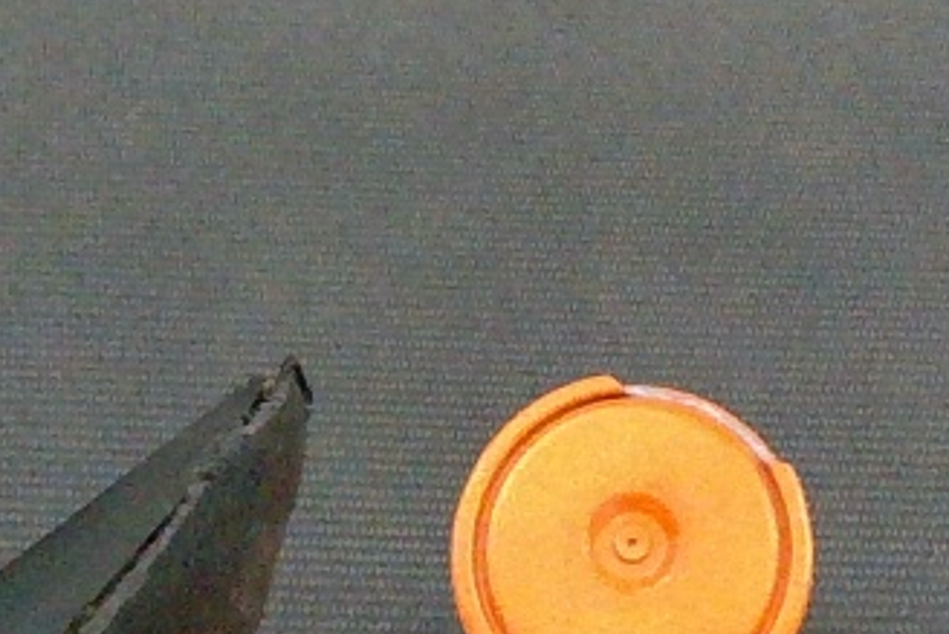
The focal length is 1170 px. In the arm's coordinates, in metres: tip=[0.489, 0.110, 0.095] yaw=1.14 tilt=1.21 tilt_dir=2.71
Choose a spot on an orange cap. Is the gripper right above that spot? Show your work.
Orange cap: at (635, 583)
Where the gripper would land: (717, 604)
Offset right in the image: about -0.010 m
Offset up in the image: about 0.003 m
Image right, in the arm's axes = (cos(yaw), sin(yaw)) = (cos(1.14), sin(1.14)) = (0.418, 0.909)
Image up, in the arm's axes = (-sin(yaw), cos(yaw)) = (-0.909, 0.418)
Move = offset right * image right + offset up * image up = -0.010 * (0.418, 0.909) + 0.003 * (-0.909, 0.418) = (-0.007, -0.008) m
New position = tip + move = (0.489, 0.110) + (-0.007, -0.008) = (0.482, 0.102) m
Length of the move = sqrt((-0.007)^2 + (-0.008)^2) = 0.011 m
Lined up (within 0.02 m)? 0.011 < 0.02, so yes
